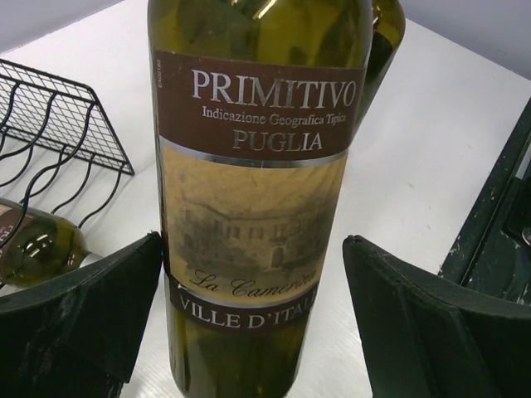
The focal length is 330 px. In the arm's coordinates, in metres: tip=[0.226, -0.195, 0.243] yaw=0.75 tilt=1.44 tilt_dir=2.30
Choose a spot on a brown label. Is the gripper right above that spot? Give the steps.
Brown label: pixel (236, 109)
Going straight down, the gripper lands at: (253, 243)
Gap right in the image ≈ -0.009 m
Gap up in the image ≈ 0.004 m
Image right, in the arm's axes = (cos(yaw), sin(yaw)) = (cos(0.75), sin(0.75)) = (0.732, 0.682)
Image up, in the arm's axes = (-sin(yaw), cos(yaw)) = (-0.682, 0.732)
Move = gap right × image right + gap up × image up = -0.009 × (0.732, 0.682) + 0.004 × (-0.682, 0.732) = (-0.009, -0.003) m
Goal = tip + move = (0.226, -0.195) + (-0.009, -0.003) = (0.217, -0.198) m
Distance to move = √((-0.009)² + (-0.003)²) = 0.009 m
Lined up (within 0.02 m)? 0.009 < 0.02, so yes
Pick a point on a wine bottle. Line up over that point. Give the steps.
Wine bottle: pixel (390, 18)
Going straight down, the gripper lands at: (253, 243)
Gap right in the image ≈ 0.126 m
Gap up in the image ≈ 0.247 m
Image right, in the arm's axes = (cos(yaw), sin(yaw)) = (cos(0.75), sin(0.75)) = (0.732, 0.682)
Image up, in the arm's axes = (-sin(yaw), cos(yaw)) = (-0.682, 0.732)
Move = gap right × image right + gap up × image up = 0.126 × (0.732, 0.682) + 0.247 × (-0.682, 0.732) = (-0.076, 0.267) m
Goal = tip + move = (0.226, -0.195) + (-0.076, 0.267) = (0.150, 0.072) m
Distance to move = √((-0.076)² + 0.267²) = 0.278 m
Lined up before moving (within 0.02 m)? 0.278 ≥ 0.02, so no
